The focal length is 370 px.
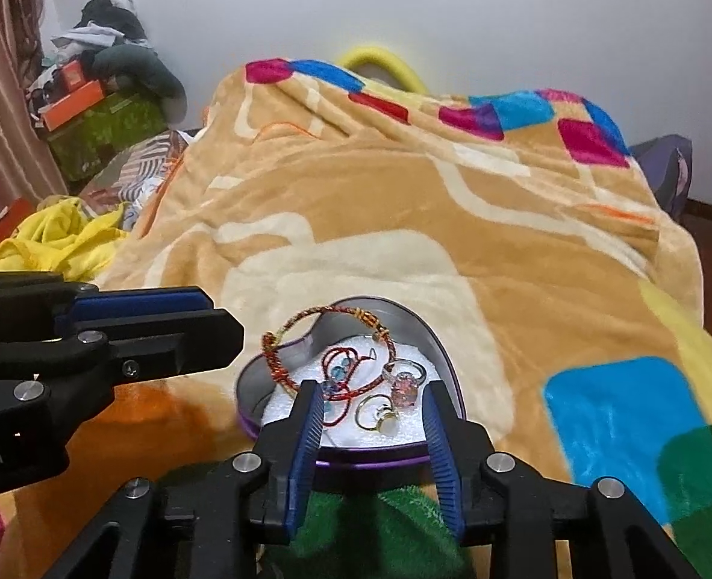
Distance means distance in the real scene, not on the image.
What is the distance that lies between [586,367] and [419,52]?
51.36 inches

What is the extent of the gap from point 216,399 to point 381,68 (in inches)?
52.39

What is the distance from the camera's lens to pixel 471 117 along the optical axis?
603mm

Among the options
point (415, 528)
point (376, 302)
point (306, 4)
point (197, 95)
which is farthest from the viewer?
point (197, 95)

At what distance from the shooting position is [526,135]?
53.9 centimetres

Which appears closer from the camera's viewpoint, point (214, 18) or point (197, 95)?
point (214, 18)

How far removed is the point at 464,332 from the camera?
20.9 cm

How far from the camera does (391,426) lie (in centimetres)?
14.6

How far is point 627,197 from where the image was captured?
423mm

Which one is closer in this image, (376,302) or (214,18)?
(376,302)

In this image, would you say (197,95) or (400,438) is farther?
(197,95)

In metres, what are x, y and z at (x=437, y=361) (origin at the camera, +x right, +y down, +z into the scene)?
(0.038, 0.033, 0.169)

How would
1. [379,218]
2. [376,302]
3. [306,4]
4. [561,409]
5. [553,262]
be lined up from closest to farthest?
1. [561,409]
2. [376,302]
3. [553,262]
4. [379,218]
5. [306,4]

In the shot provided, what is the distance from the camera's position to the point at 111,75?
44.29 inches

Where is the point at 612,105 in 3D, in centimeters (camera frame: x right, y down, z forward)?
(93.6, -69.3, 100.7)

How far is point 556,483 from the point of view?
0.07 m

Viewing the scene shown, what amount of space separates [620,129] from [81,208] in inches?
67.04

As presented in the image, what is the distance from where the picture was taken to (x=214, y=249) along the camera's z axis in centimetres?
28.8

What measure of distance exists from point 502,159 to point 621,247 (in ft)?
0.89

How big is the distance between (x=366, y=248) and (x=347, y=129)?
0.32 m

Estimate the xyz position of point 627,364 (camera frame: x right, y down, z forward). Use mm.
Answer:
(158, 43, 171)

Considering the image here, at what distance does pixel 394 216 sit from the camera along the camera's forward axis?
0.28 meters

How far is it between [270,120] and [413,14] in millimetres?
901
